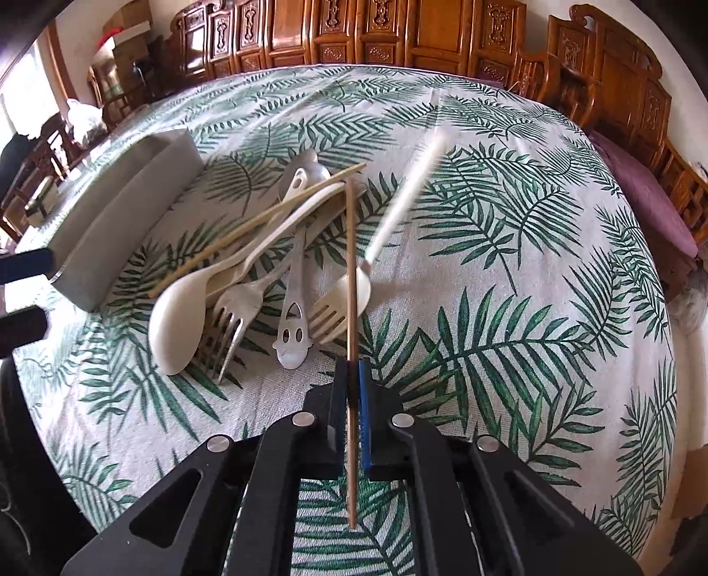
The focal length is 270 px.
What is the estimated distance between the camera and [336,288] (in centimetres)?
16.0

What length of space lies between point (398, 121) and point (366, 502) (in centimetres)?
35.4

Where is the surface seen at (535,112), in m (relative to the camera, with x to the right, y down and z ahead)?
(0.338, -0.344, 0.328)

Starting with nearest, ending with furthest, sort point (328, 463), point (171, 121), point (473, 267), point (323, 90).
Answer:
point (328, 463), point (473, 267), point (323, 90), point (171, 121)

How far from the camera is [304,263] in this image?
170 mm

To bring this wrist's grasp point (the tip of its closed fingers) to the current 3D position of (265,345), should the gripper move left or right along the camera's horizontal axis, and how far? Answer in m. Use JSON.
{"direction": "left", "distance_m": 0.049}

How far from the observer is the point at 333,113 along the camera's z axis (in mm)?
293

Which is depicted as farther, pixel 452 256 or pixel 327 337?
pixel 452 256

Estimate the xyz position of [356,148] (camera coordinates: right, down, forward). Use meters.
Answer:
(0.004, -0.147, 0.239)

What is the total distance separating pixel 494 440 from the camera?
0.066 metres

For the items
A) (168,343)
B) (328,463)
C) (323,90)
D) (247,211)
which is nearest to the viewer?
(328,463)

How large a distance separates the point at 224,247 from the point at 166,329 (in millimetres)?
80

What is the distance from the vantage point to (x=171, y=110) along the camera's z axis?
0.454 metres

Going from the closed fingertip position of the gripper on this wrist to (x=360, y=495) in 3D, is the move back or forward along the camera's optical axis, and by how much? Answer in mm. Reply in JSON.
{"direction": "back", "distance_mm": 25}

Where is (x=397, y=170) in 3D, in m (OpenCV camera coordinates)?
(0.039, -0.111, 0.217)

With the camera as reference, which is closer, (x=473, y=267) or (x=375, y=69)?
(x=473, y=267)

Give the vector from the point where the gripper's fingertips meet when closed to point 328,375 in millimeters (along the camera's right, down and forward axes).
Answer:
(-13, 3, 6)

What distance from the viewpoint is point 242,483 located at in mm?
62

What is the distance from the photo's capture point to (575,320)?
0.138 m

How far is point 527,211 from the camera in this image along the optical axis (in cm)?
19.0

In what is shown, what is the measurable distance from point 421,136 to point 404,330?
22.5cm

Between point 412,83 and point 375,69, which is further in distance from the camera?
point 375,69

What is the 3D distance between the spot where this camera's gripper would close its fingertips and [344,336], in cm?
2.3

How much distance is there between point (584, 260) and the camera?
0.163 meters

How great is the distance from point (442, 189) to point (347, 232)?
0.094m

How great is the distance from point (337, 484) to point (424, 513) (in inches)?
3.07

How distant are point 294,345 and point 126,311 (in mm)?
150
